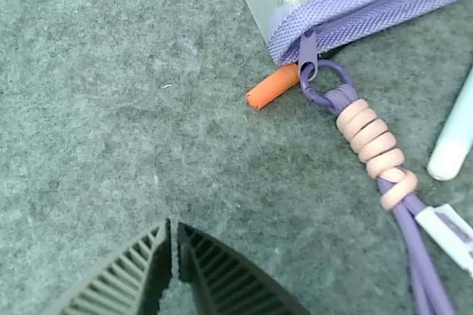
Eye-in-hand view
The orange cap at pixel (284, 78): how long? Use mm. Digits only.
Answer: 25
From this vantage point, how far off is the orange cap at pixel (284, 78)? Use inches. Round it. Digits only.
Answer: 7
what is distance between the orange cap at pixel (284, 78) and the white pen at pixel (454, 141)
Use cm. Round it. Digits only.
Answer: 7
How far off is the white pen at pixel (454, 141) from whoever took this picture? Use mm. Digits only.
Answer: 159
